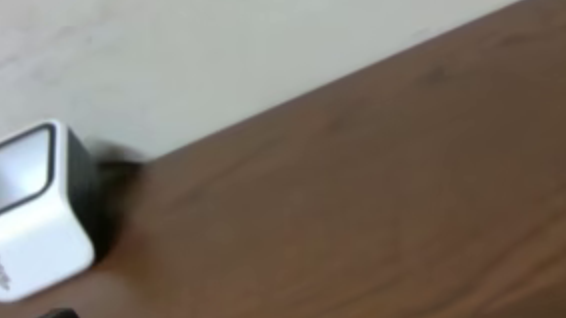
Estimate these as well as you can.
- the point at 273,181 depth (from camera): 509 mm
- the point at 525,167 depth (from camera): 378 mm
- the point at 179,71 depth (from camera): 605 mm
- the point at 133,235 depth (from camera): 544 mm
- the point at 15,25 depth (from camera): 586 mm
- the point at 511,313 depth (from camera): 297 mm
